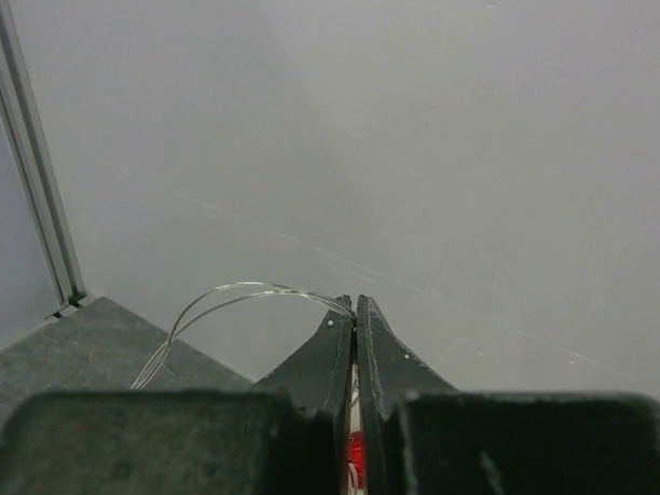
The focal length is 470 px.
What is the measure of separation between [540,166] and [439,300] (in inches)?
5.85

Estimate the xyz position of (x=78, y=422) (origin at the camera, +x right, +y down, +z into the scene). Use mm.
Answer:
(-18, 12, 34)

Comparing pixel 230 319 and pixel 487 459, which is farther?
pixel 230 319

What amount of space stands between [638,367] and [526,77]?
0.765ft

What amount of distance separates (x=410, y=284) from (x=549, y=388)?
15.0 centimetres

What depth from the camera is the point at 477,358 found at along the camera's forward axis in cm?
41.6

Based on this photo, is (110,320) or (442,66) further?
(110,320)

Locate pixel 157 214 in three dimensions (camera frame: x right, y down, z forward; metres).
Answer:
(-0.204, -0.040, 0.571)

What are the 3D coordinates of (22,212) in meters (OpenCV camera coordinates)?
(-0.420, -0.047, 0.662)

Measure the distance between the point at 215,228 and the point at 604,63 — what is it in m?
0.399

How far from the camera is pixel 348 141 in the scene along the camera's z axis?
390 millimetres

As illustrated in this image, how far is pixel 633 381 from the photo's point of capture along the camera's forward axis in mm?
345

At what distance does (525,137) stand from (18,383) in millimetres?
630

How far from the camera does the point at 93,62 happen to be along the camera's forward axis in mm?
514

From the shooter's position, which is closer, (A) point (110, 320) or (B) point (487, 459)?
(B) point (487, 459)

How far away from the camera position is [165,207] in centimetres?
55.9

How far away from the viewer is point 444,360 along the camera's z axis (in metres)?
0.437

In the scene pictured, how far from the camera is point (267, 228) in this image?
48.3cm

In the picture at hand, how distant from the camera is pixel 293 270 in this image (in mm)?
492

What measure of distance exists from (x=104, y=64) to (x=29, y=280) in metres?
0.373

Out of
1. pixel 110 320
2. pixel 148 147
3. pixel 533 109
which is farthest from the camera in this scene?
pixel 110 320

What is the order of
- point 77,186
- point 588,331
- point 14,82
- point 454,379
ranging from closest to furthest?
point 588,331
point 454,379
point 14,82
point 77,186

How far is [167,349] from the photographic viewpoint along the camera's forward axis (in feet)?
2.081
